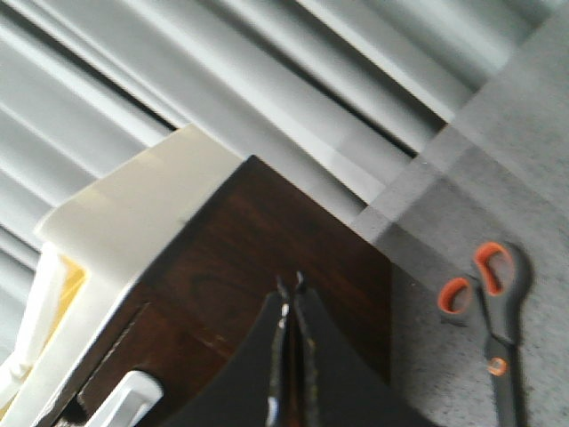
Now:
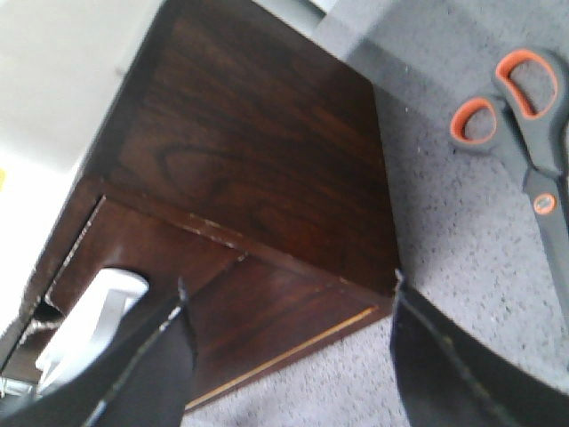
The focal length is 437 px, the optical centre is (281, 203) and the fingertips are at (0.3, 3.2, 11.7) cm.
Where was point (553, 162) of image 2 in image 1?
[506, 332]
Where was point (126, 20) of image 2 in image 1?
[196, 189]
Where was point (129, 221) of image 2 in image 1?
[160, 328]
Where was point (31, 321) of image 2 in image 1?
[59, 419]
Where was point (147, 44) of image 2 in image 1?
[206, 205]
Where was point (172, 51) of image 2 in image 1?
[224, 213]
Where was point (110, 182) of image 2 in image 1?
[155, 292]
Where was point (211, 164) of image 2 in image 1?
[231, 294]
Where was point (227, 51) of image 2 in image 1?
[266, 218]
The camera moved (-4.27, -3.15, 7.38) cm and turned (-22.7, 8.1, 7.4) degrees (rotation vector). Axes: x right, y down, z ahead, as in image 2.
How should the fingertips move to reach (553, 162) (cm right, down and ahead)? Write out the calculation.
Match in image 1: (506, 332)
Lens distortion: small
Without the rotation = (506, 332) rotated by (22.7, -8.1, -7.4) degrees = (431, 129)
Shift in x = 431 − 553 = -122 px
Pixels from centre = 431 − 281 = 150 px
Depth = (focal length × move right − pixels from centre × move ahead) / shift = (437 × (-4.27) − 150 × 7.38) / (-122) = (-1865.99 − 1107) / (-122) = -2972.99 / (-122) = 24.4 cm
Right of the camera ≈ 15.0 cm
Down from the camera ≈ -2.3 cm
From the fingertips = (right, down, depth) − fingertips = (15.0, -2.3, 24.4) − (0.3, 3.2, 11.7) = (14.7, -5.5, 12.7) cm
Would the fingertips close on that exact spot? no
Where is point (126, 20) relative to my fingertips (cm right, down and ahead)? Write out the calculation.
Match in image 1: (196, 189)
Lens distortion: small, but the point shifts too little to triangulate reliably
Depth by eye ≈ 26.1 cm
Right of the camera = (x − centre x) × depth / focal length = (126 − 281) × 26.1 / 437 = -9.3 cm
Down from the camera = (y − centre y) × depth / focal length = (20 − 203) × 26.1 / 437 = -10.9 cm
From the fingertips = (right, down, depth) − fingertips = (-9.3, -10.9, 26.1) − (0.3, 3.2, 11.7) = (-9.6, -14.1, 14.4) cm
Would the fingertips close on that exact spot? no
